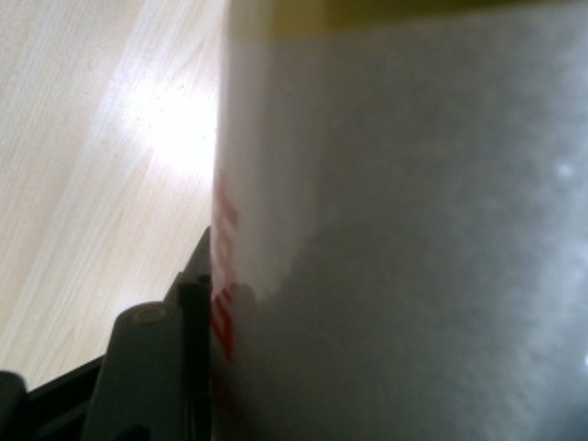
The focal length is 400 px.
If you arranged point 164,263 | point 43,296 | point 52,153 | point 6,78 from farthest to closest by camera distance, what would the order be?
point 164,263, point 43,296, point 52,153, point 6,78

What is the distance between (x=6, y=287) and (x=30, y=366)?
8.3 cm

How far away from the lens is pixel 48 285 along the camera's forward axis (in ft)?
0.83

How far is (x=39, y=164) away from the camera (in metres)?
0.20

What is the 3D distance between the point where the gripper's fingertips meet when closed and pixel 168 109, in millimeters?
228

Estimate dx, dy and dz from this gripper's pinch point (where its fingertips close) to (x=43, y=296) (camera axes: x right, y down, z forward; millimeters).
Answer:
(-168, 43, 140)

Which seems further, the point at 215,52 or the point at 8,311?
the point at 215,52

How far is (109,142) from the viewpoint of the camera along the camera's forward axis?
250 millimetres

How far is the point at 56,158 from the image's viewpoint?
21.4 centimetres

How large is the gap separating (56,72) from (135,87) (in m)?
0.06

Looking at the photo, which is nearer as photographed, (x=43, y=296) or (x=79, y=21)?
(x=79, y=21)

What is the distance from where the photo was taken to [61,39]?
0.19 metres

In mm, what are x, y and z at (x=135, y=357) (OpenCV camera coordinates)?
(-26, 22, 63)

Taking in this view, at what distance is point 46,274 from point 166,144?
0.420 ft

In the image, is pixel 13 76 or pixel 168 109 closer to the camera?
pixel 13 76

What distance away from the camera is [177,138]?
32.6 cm

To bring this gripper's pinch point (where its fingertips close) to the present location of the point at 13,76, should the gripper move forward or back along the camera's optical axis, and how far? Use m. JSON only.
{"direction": "forward", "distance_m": 0.060}

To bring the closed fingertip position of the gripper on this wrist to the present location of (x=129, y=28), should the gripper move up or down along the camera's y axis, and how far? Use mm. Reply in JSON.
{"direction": "up", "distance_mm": 117}

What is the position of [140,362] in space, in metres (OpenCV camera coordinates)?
(-0.024, 0.022, 0.062)

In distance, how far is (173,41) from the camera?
0.27 metres

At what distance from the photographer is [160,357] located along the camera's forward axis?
64 millimetres

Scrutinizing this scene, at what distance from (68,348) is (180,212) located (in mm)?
151

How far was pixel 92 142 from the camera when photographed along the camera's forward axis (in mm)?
236

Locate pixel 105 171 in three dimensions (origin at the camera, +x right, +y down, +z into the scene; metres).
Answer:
(-0.123, -0.032, 0.258)

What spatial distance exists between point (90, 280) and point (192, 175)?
131 mm

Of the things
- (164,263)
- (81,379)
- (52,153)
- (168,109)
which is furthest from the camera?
(164,263)
